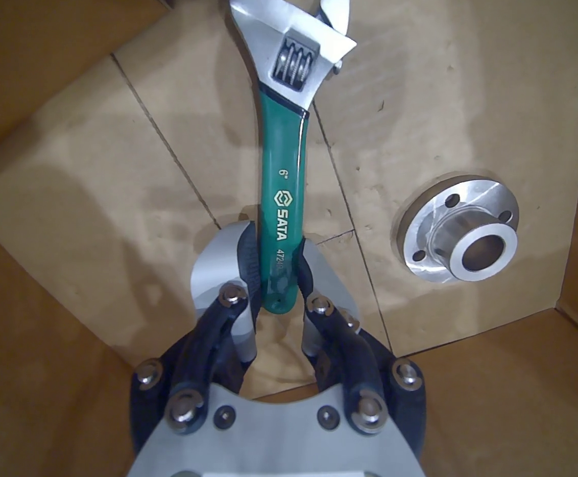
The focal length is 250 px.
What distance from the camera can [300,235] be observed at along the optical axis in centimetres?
12.0

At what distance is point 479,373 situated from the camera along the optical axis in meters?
0.14

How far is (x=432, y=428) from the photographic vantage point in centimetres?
13.2

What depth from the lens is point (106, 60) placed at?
0.09 m

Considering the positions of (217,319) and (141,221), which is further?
(141,221)

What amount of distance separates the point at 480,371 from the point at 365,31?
18.8cm

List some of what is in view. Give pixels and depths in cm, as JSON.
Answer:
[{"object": "round silver metal flange", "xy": [460, 233], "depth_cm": 10.5}, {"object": "brown cardboard box", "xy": [89, 192], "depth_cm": 11.1}, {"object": "green-handled steel adjustable wrench", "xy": [281, 176], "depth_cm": 10.4}]

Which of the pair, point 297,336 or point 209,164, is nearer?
point 209,164

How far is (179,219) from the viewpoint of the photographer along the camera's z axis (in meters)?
0.12

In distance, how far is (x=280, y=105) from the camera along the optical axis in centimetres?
9.1

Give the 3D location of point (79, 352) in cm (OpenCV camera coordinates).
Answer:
(-13.0, 7.1, 13.8)

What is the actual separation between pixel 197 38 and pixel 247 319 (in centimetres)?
10.7

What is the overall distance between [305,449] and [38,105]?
0.508ft

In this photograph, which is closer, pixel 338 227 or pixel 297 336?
pixel 338 227

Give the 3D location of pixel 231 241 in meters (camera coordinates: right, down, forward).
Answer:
(-0.024, 0.001, 0.102)

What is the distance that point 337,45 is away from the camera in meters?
0.08

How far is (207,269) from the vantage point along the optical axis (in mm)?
95

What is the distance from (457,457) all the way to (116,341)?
0.697 ft
